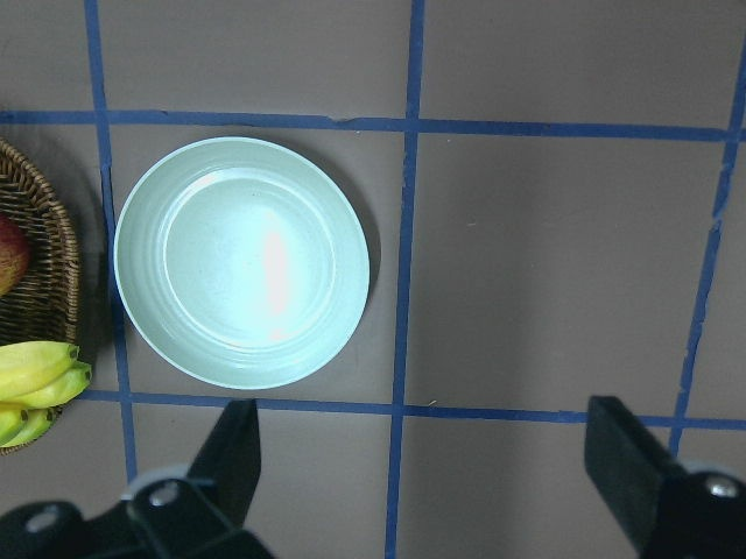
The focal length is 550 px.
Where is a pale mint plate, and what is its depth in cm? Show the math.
Pixel: (243, 261)
Edge pixels: (114, 263), (370, 263)
Size in the image = 370 − 114 = 256 px
Actual size ≈ 19.5 cm
Depth = focal length × actual size ÷ size in the image = 550 × 19.5 ÷ 256 = 41.9 cm
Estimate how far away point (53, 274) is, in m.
0.43
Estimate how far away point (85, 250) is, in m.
0.44
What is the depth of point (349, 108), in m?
0.41
